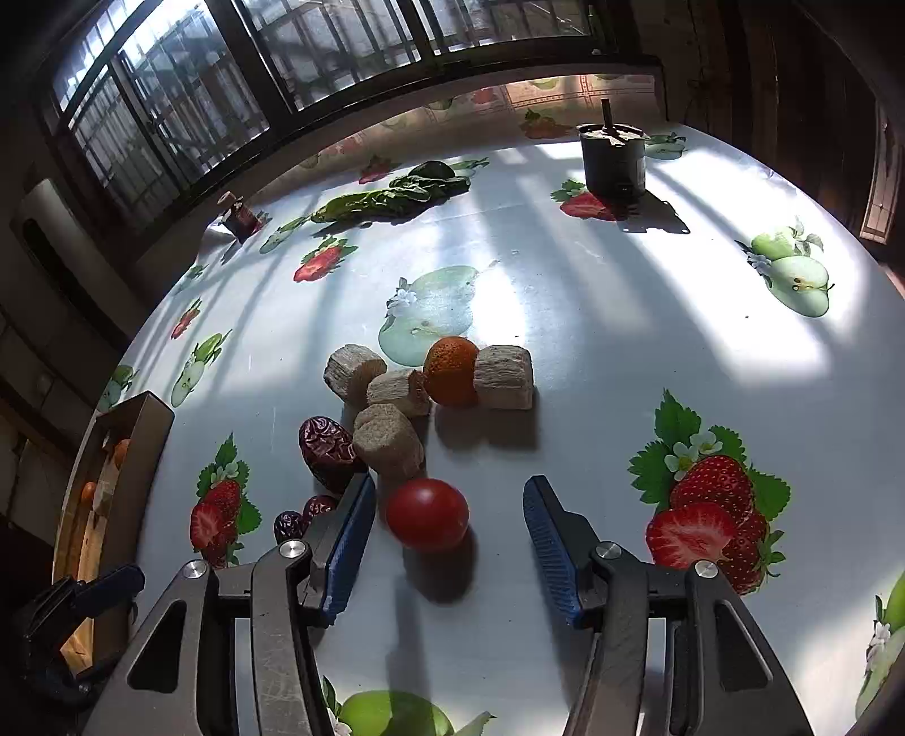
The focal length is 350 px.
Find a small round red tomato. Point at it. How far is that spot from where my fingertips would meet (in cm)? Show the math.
Where the fingertips would meet: at (450, 486), depth ≈ 12.9 cm
Small round red tomato: at (427, 514), depth ≈ 11.7 cm
Ahead = object depth − fingertip depth = 11.7 − 12.9 = -1.2 cm
Right of the fingertips ≈ -0.8 cm
Down from the fingertips ≈ 0.7 cm
Distance = √(ahead² + right² + down²) = √((-1.2)² + (-0.8)² + 0.7²) = 1.6 cm
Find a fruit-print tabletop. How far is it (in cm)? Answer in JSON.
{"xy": [622, 316], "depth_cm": 17.1}
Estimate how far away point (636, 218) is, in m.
0.219
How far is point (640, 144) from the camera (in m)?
0.200
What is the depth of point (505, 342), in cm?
18.5
